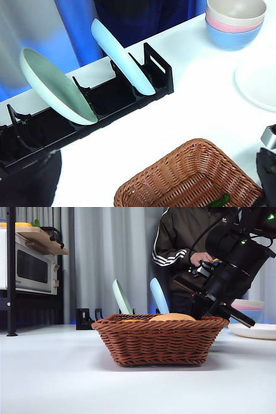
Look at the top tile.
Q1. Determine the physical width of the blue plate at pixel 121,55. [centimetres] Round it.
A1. 3

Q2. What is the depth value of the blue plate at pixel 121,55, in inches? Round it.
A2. 21

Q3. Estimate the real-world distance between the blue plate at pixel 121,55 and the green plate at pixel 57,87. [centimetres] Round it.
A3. 14

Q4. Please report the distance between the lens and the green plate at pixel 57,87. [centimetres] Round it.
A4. 56

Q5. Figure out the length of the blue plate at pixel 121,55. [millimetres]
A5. 191

